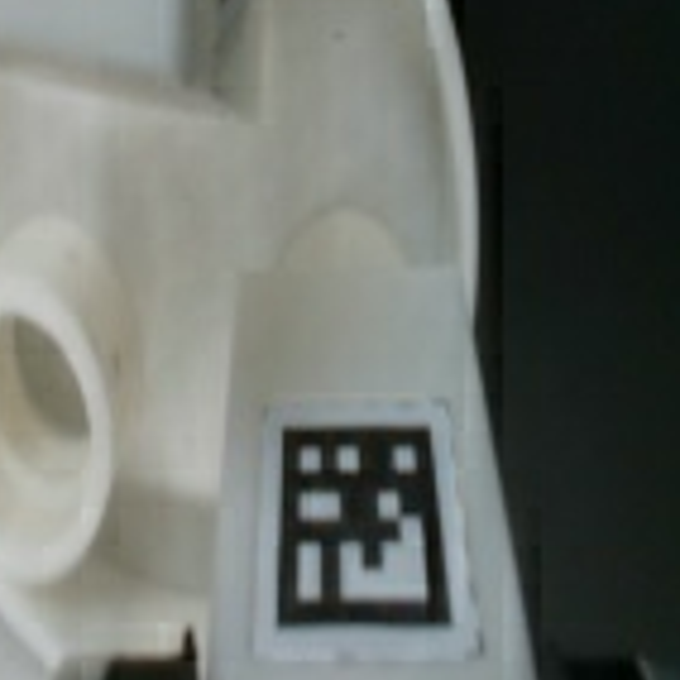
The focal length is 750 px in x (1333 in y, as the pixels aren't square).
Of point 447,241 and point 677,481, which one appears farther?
point 677,481

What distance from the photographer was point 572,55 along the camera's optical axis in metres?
0.143

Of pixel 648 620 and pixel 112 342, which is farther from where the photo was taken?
pixel 648 620

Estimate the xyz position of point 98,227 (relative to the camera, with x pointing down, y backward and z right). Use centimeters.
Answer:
(-1.3, -14.9, -4.8)

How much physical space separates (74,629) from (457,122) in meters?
0.091

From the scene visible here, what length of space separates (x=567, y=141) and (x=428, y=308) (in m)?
0.060

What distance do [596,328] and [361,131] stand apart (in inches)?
2.12

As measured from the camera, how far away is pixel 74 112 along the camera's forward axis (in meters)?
0.145

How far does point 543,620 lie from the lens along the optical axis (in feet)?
0.557

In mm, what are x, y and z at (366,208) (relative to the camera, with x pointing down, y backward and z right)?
(-14, -144, 5)

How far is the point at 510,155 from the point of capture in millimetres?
148

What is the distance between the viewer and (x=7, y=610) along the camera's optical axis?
0.478 feet

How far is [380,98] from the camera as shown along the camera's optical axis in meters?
0.139

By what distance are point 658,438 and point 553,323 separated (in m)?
0.027

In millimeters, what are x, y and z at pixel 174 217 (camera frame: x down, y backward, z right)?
(-14, -148, -33)

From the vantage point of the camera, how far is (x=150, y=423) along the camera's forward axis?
0.156 meters

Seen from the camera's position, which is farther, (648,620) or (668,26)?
(648,620)

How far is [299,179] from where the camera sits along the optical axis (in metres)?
0.145

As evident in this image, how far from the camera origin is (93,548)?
15.9 centimetres

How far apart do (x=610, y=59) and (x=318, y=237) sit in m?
0.058
